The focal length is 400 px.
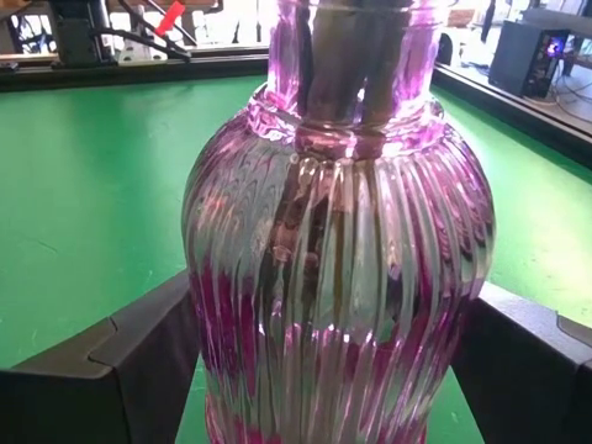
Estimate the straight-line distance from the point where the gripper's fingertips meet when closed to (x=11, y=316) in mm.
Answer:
140

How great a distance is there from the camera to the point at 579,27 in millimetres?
2760

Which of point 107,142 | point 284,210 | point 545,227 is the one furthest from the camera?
point 107,142

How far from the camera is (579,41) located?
2.96 metres

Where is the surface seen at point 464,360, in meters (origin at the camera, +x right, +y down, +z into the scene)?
(0.038, 0.031, 0.090)

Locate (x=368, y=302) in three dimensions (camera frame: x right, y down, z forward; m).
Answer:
(0.012, 0.013, 0.066)

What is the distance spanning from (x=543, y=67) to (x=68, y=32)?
3477 millimetres

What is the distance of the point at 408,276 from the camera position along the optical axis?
0.219 ft

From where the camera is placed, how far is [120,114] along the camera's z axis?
357 millimetres

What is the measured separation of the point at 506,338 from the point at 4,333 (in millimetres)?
177

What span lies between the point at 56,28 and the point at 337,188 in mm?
447

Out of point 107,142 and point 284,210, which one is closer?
point 284,210

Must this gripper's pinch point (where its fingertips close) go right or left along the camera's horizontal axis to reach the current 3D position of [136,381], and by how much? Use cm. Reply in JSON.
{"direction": "left", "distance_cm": 3.5}

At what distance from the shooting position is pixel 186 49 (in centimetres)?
47.4

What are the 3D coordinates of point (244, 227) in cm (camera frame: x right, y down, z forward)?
(-0.9, 0.1, 6.9)

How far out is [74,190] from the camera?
24.7 cm

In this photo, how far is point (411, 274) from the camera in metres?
0.07

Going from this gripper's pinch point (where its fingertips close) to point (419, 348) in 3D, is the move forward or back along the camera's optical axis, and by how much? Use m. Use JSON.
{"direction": "back", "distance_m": 0.035}

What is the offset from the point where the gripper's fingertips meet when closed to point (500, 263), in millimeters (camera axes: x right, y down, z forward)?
(93, 3, 90)

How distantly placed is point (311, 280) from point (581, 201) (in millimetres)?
255

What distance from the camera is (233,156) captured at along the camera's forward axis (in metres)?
0.07

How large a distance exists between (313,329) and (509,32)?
12.332ft

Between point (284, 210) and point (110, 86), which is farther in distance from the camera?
point (110, 86)

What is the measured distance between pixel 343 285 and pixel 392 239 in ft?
0.04

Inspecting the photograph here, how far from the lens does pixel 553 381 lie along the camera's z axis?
64 millimetres

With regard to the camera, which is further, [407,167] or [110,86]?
[110,86]

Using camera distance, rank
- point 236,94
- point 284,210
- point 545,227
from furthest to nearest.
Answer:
point 236,94 → point 545,227 → point 284,210
